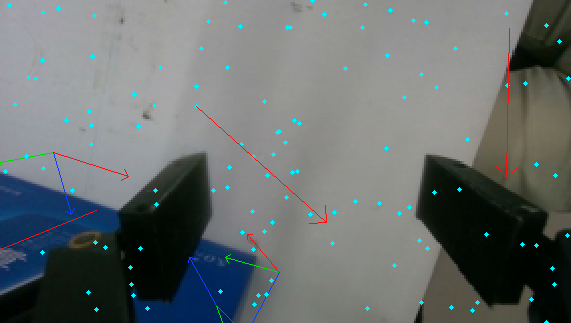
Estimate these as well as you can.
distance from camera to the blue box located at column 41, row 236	18 centimetres
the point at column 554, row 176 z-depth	32 centimetres
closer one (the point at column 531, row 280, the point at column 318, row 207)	the point at column 531, row 280
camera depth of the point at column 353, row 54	22 centimetres
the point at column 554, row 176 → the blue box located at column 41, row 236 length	47 centimetres
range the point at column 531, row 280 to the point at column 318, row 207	17 centimetres
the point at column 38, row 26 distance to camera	23 centimetres
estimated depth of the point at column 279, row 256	24 centimetres
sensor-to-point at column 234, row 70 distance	22 centimetres
